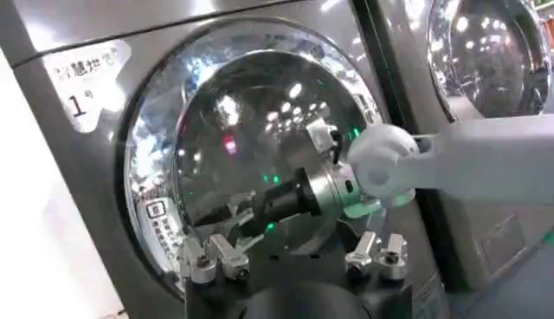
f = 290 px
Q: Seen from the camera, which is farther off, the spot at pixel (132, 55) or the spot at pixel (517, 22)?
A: the spot at pixel (517, 22)
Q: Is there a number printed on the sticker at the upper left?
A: Yes, there is.
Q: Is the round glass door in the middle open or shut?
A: It looks shut.
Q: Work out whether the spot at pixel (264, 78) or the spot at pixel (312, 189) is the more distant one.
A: the spot at pixel (264, 78)
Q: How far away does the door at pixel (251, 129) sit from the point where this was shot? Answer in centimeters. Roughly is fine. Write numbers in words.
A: fifty-five centimetres
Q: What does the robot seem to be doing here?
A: It seems to be reaching toward the round door of a laundry machine, perhaps to open it.
